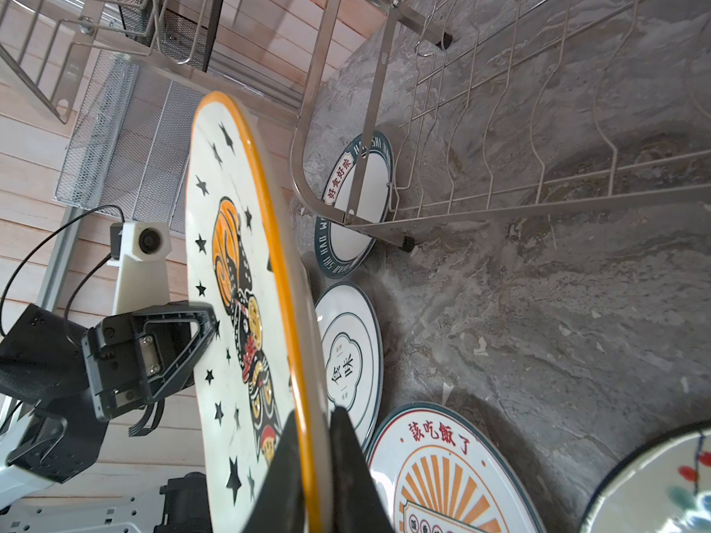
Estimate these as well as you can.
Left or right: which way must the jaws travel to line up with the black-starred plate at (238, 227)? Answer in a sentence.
The black-starred plate at (238, 227) is positioned to the gripper's left.
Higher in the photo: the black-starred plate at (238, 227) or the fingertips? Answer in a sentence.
The black-starred plate at (238, 227) is higher in the photo.
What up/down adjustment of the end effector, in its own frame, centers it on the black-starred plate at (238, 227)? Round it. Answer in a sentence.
The up/down move of the end effector in its own frame that lines it up with the black-starred plate at (238, 227) is 3 centimetres up.
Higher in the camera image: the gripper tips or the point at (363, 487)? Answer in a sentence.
The gripper tips are higher in the camera image.
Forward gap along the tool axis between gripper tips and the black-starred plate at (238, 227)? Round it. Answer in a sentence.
The along-axis distance from the fingertips to the black-starred plate at (238, 227) works out to 7 centimetres.
